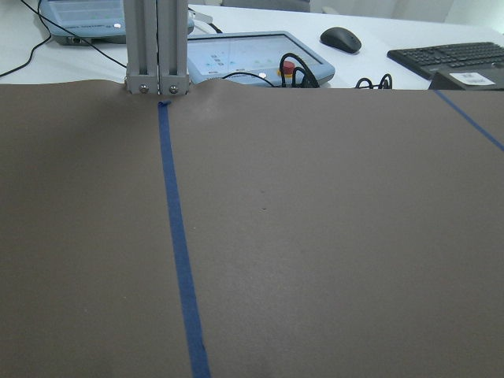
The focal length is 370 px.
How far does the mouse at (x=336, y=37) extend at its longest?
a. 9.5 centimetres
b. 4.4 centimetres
a
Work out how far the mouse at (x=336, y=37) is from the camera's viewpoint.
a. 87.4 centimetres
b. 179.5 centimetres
a
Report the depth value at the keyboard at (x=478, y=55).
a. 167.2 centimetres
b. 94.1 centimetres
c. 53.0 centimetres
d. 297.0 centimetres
b
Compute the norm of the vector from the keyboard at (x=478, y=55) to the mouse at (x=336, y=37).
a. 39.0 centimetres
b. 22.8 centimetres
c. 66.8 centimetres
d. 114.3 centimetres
a
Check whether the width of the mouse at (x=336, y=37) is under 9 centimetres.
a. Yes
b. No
a
